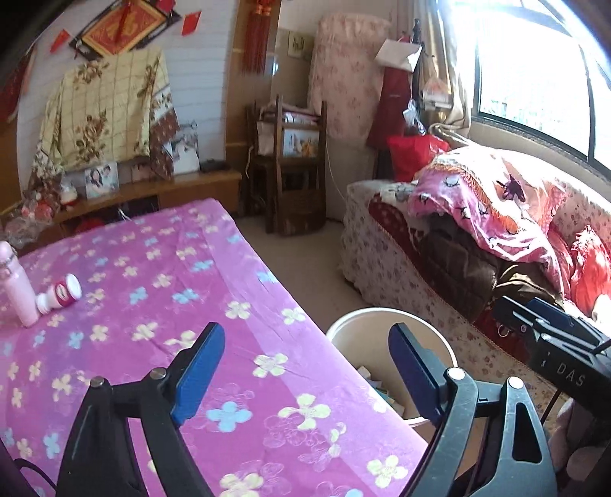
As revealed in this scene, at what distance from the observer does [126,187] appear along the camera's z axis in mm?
1134

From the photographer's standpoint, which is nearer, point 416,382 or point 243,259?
point 416,382

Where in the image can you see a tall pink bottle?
(19, 294)

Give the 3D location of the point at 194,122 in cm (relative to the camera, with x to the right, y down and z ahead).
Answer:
(-76.7, -97.1, 127.7)

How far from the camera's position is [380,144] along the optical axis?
1.329 m

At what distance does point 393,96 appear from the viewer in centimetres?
107.9

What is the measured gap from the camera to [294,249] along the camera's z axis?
4.573 feet

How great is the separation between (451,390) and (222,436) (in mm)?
210

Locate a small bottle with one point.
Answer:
(61, 294)

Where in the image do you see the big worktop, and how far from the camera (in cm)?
(160, 291), 33.9 cm

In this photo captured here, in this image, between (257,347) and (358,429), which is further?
(257,347)

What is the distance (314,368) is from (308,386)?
2.7 centimetres

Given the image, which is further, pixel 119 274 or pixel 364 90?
pixel 364 90

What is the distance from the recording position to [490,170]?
0.643 m

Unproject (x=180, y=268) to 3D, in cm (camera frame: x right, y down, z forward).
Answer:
(-23.6, 1.0, 40.0)

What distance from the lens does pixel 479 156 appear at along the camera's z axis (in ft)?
2.209

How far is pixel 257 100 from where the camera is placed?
1398 millimetres

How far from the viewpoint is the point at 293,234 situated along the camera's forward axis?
1.544 meters

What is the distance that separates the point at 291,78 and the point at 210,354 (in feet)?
6.673

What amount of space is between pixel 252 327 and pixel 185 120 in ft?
5.241
